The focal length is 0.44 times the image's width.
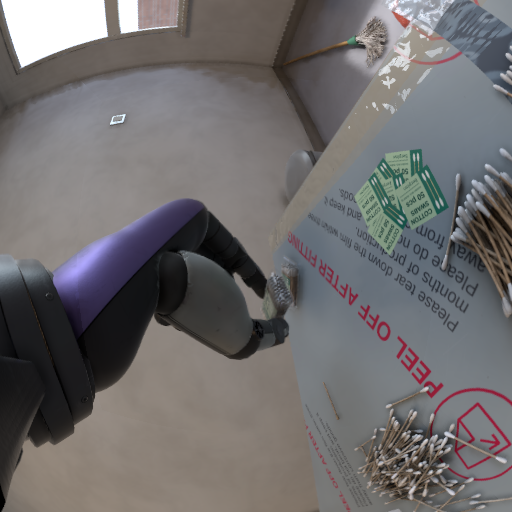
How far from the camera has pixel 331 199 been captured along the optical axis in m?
0.283

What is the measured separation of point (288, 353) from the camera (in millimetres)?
792

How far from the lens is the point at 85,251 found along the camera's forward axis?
0.090m

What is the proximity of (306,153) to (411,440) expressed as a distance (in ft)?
2.775

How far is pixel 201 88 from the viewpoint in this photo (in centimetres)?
118.2

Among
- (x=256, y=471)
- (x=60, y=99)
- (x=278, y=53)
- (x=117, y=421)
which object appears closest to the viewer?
(x=117, y=421)

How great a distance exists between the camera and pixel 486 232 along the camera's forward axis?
0.089 metres

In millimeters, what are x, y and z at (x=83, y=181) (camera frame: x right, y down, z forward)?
(-815, -352, 819)

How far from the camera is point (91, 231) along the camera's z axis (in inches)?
30.12

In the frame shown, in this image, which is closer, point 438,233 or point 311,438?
point 438,233

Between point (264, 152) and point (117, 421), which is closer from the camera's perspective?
point (117, 421)

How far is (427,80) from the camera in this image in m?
0.107

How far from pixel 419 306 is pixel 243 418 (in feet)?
2.526

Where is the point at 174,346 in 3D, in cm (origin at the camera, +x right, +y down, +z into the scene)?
(-28.3, 31.5, 71.4)

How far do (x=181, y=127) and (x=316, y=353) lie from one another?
1.191 m

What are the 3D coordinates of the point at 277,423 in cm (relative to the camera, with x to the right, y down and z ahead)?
(8.1, 62.8, 69.1)

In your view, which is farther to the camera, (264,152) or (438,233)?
(264,152)

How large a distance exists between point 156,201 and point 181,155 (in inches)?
10.86

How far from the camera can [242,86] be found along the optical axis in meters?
1.268

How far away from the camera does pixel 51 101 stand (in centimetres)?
93.0

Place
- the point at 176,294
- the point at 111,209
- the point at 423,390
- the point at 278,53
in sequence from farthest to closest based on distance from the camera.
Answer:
the point at 278,53 → the point at 111,209 → the point at 423,390 → the point at 176,294

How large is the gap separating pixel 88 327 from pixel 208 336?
0.084m

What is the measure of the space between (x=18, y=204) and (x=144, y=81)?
1.139 m
